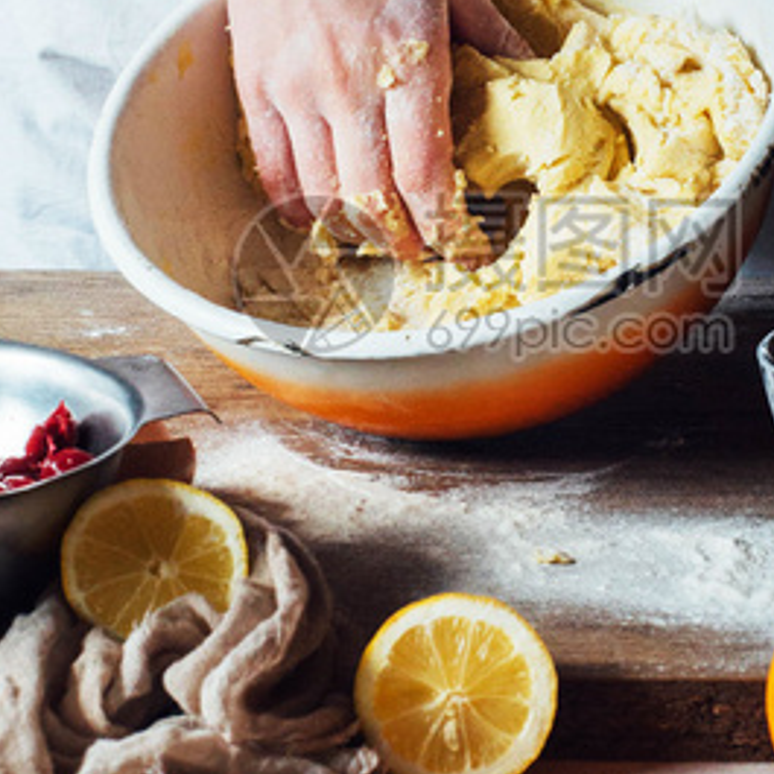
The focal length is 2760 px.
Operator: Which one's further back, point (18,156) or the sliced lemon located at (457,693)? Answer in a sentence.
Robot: Between point (18,156) and the sliced lemon located at (457,693), the one lying at greater depth is point (18,156).
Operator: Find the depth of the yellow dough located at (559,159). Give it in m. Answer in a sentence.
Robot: Relative to the camera, the yellow dough located at (559,159) sits at a depth of 1.001 m.
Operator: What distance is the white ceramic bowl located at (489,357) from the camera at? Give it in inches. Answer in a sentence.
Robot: The white ceramic bowl located at (489,357) sits 36.3 in from the camera.
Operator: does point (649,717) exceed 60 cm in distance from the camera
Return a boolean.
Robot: True
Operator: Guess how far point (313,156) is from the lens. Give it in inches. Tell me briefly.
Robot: In camera coordinates, point (313,156) has a depth of 39.5 in.
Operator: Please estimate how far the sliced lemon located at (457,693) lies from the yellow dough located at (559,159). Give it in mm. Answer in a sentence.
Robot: The 3D distance between the sliced lemon located at (457,693) and the yellow dough located at (559,159) comes to 245 mm.
